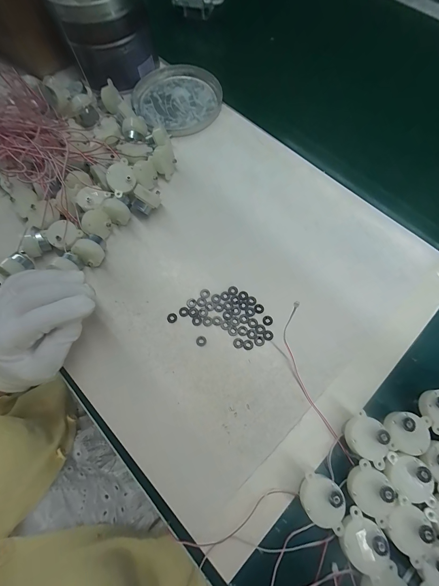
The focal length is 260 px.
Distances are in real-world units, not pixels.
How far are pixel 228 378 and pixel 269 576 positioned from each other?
0.500 ft

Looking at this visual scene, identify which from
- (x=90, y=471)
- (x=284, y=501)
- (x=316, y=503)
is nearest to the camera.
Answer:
(x=316, y=503)

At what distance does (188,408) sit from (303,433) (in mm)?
110

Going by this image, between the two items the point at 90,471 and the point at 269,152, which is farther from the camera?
the point at 269,152

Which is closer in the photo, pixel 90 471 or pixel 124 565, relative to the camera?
pixel 124 565

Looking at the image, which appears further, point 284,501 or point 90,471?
point 90,471

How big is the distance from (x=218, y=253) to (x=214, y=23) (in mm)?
504

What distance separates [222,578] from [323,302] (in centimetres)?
25.7

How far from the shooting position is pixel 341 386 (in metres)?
0.26

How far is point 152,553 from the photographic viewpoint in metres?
0.25

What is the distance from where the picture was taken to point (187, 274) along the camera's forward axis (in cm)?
30.3

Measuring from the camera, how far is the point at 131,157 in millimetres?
322

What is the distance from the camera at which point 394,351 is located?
0.878 ft

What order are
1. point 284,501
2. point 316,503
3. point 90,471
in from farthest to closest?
point 90,471 > point 284,501 > point 316,503

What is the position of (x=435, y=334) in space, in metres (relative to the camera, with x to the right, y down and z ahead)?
(0.224, 0.043, 0.272)

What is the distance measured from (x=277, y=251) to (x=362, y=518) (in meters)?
0.25

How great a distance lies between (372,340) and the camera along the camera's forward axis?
0.27 m

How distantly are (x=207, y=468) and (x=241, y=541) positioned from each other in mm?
58

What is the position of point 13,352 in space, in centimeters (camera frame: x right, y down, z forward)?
(-17.8, 5.2, 22.7)

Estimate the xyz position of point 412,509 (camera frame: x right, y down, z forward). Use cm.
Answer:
(14.9, 16.7, 20.2)

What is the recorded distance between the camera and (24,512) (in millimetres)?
188

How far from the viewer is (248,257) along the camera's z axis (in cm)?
31.5

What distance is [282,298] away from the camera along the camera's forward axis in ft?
0.94
